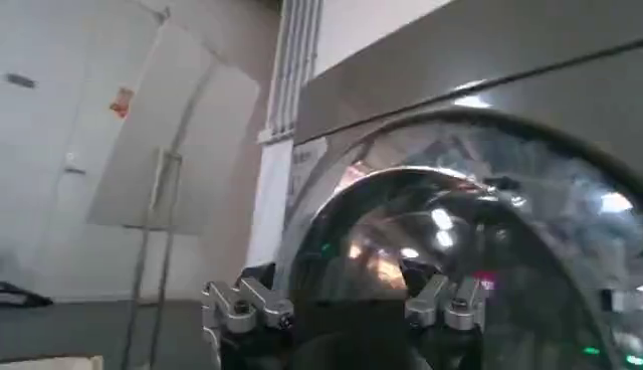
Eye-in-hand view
Looking through the camera, the spot at pixel (x=38, y=129) is about 9 feet away.
Comparing how far the spot at pixel (x=72, y=160) and the spot at pixel (x=139, y=189) are from the camera, the nearer is the spot at pixel (x=139, y=189).
Looking at the spot at pixel (x=54, y=48) and the spot at pixel (x=228, y=95), the one further back is the spot at pixel (x=54, y=48).
The distance between the lens and the spot at pixel (x=79, y=48) is 9 feet.
The distance of the spot at pixel (x=54, y=48) from the spot at pixel (x=31, y=199) is about 4 feet.
The spot at pixel (x=31, y=199) appears at a camera distance of 9 feet.
